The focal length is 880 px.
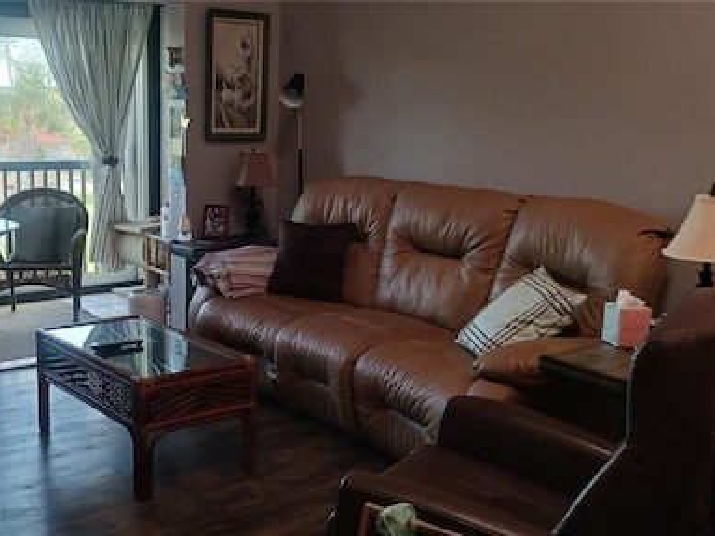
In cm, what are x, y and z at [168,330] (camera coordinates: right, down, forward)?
(-80, 26, 367)

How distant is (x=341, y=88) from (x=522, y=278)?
1.91m

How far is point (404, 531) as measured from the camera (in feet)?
5.57

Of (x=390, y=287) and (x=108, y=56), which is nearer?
(x=390, y=287)

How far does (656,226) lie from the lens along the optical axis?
3290mm

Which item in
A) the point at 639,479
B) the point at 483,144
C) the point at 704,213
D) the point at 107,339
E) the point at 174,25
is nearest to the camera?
the point at 639,479

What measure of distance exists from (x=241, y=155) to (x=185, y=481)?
98.2 inches

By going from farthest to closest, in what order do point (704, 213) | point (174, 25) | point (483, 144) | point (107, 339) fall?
1. point (174, 25)
2. point (483, 144)
3. point (107, 339)
4. point (704, 213)

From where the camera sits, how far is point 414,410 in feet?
10.2

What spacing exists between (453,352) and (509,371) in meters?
0.44

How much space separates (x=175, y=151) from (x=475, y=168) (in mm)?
2041

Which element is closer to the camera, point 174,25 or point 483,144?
point 483,144

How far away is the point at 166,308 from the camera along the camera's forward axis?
5.18 metres

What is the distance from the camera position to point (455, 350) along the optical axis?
11.0 feet

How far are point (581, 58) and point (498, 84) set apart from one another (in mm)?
458

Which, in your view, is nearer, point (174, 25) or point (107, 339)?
point (107, 339)

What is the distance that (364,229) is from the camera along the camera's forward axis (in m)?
4.27

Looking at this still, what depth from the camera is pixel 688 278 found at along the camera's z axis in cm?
341

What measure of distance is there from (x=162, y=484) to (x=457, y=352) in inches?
46.4

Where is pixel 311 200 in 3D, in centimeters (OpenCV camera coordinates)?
(-24, -35, 454)

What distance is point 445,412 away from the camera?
2584mm

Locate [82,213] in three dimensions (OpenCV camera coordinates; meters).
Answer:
(-1.75, -0.35, 5.51)

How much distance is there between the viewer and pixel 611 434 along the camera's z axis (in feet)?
9.55
